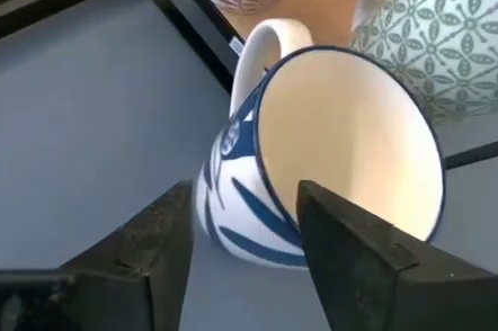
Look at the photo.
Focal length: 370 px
Suppose a robot drags the blue-flowered mug at (327, 126) a little to the right. Relative to the image, is that away from the centre or toward the centre?
Options: toward the centre | away from the centre
Answer: away from the centre
Which vertical line of a 3x3 composition grid lies farther from the blue-flowered mug at (327, 126): left or right?
Options: left | right
Answer: left
